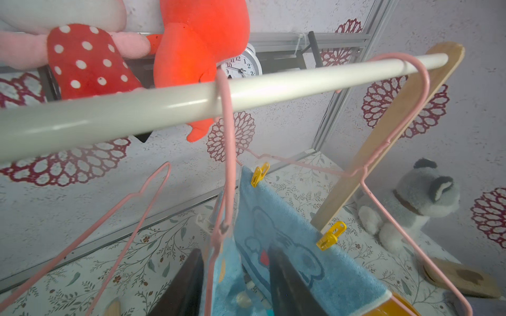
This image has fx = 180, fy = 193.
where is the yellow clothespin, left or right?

Right.

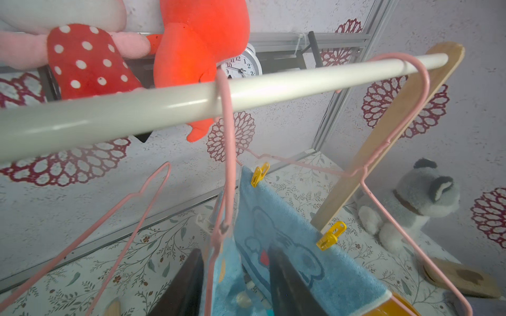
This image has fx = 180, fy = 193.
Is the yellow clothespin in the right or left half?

Right.

